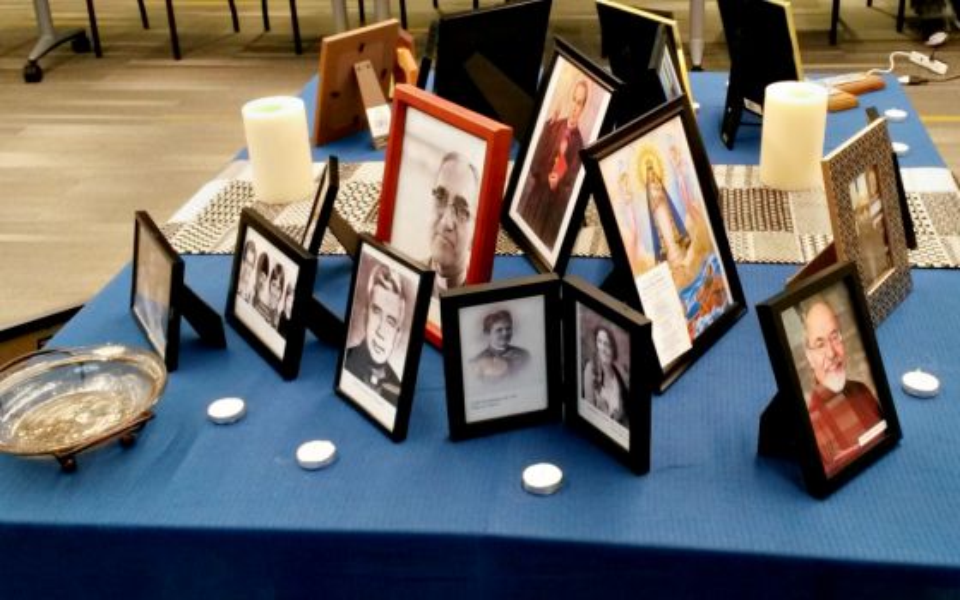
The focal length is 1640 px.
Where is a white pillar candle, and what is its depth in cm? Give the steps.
Pixel: (278, 150)
Opposite edges: (271, 96), (287, 201)
Apparent span = sqrt((287 - 271)^2 + (201 - 96)^2) = 106 px
True span: about 13.6 cm
Depth = focal length * true span / apparent span = 1640 * 13.6 / 106 = 210.4 cm
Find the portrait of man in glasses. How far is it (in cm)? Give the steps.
Pixel: (835, 391)
Opposite edges: (815, 297), (852, 460)
Apparent span = sqrt((852 - 815)^2 + (460 - 297)^2) = 167 px
True span: about 15.3 cm
Depth = focal length * true span / apparent span = 1640 * 15.3 / 167 = 150.3 cm
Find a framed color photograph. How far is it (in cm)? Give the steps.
Pixel: (667, 232)
Opposite edges: (640, 119), (691, 359)
Apparent span = sqrt((691 - 640)^2 + (359 - 119)^2) = 245 px
True span: about 24.9 cm
Depth = focal length * true span / apparent span = 1640 * 24.9 / 245 = 166.7 cm
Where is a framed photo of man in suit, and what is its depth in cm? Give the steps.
Pixel: (384, 335)
Opposite edges: (379, 426), (388, 247)
Apparent span = sqrt((388 - 379)^2 + (426 - 247)^2) = 179 px
True span: about 17.4 cm
Depth = focal length * true span / apparent span = 1640 * 17.4 / 179 = 159.4 cm
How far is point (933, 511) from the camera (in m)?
1.450
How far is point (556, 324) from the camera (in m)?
1.557
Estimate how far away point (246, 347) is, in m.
1.757
